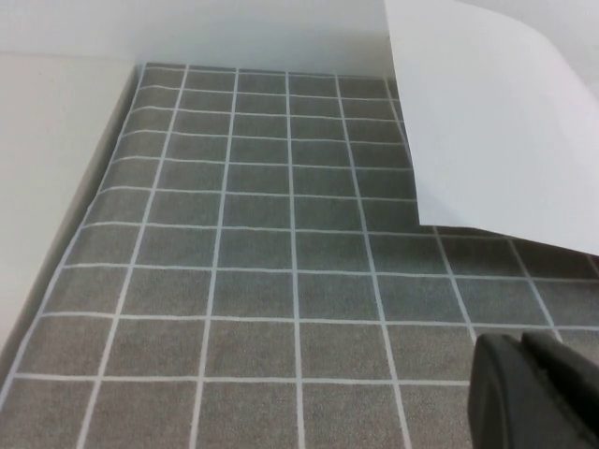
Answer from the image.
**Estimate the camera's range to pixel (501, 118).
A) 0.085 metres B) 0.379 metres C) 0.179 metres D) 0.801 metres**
B)

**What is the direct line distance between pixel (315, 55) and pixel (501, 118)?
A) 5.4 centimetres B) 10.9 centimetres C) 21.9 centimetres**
C)

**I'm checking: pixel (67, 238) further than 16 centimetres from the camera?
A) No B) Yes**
B)

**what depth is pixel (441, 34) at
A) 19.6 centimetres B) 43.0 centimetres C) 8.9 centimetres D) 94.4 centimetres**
B)

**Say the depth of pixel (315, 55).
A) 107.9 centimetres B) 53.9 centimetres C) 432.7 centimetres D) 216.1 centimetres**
B)

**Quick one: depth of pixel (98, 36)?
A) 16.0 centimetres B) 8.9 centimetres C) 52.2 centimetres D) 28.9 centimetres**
C)

